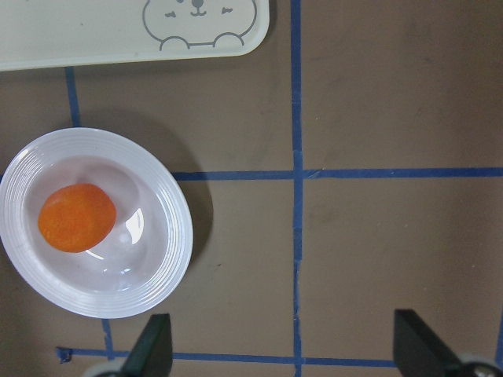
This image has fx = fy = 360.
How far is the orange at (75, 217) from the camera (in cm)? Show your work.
Real size ≈ 6.7 cm
Opposite edges: (56, 191), (96, 244)
Size in the image = √((96 − 56)² + (244 − 191)²) = 66 px
Distance = focal length × real size / size in the image = 360 × 6.7 / 66 = 36.5 cm
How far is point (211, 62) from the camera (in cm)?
37.8
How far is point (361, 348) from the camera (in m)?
0.442
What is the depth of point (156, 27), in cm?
37.2
